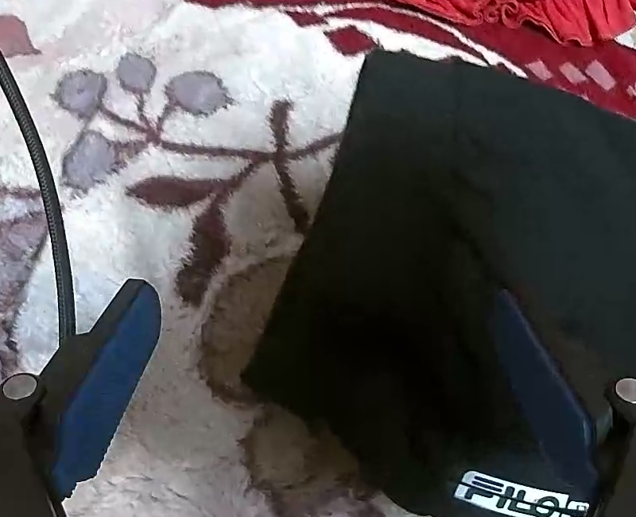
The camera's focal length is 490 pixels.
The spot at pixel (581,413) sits 71 millimetres from the camera.
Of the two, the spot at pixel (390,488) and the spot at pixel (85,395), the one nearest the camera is the spot at pixel (85,395).
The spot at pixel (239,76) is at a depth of 201 millimetres.
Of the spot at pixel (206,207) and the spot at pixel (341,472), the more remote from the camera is the spot at pixel (206,207).
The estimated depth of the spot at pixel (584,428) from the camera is 69 millimetres.
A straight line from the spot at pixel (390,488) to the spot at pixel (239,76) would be 173 millimetres long.
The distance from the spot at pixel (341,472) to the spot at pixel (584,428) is 96 millimetres.
